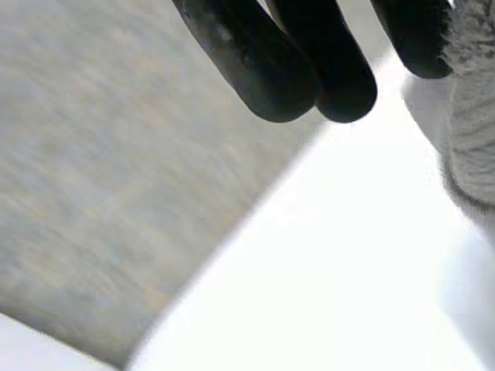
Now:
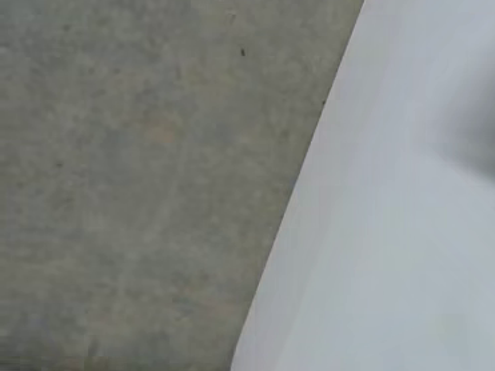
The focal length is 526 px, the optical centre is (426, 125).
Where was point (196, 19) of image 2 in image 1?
hidden
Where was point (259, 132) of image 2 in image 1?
[244, 146]
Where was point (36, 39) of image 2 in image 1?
[88, 4]
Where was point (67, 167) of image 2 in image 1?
[67, 119]
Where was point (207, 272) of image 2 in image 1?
[150, 253]
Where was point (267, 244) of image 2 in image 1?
[213, 247]
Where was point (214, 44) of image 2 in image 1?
hidden
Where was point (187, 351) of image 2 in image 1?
[103, 319]
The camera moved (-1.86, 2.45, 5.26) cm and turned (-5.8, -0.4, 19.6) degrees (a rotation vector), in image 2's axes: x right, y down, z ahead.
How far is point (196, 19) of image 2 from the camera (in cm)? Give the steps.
In image 1: hidden, so can't triangulate
Estimated depth: about 52.3 cm
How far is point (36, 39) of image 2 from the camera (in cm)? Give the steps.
In image 1: (88, 4)
Lens distortion: too large to triangulate
Estimated depth: about 47.2 cm
